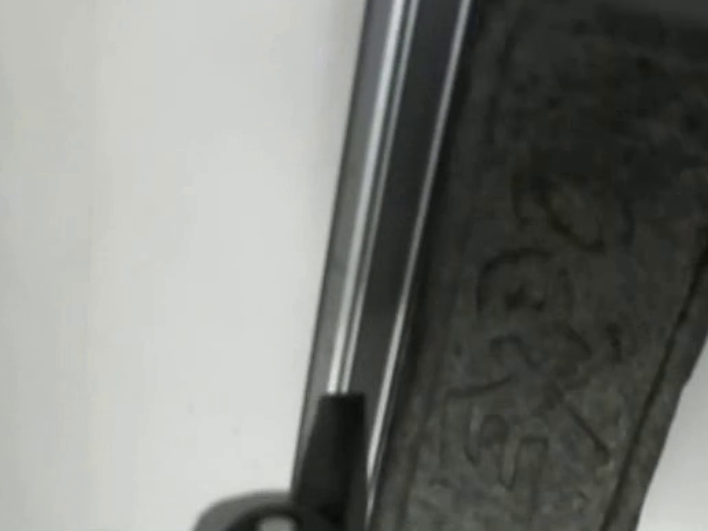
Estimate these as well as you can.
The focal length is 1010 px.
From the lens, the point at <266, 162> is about thirty-three centimetres away.
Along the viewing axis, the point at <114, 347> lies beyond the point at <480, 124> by thirty-one centimetres.
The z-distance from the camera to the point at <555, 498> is eighteen centimetres.
